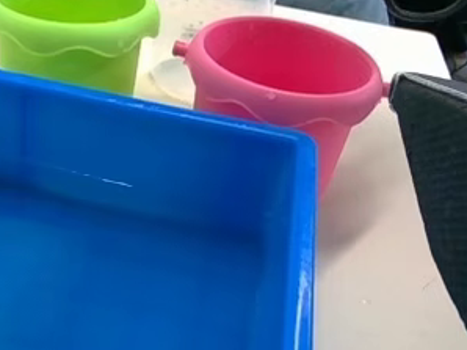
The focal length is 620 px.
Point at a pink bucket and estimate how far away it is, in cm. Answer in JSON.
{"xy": [271, 69], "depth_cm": 41.2}
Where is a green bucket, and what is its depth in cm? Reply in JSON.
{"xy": [66, 30], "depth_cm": 35.4}
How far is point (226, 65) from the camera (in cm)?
39.8
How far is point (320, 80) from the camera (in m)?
0.396
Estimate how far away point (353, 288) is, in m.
0.328
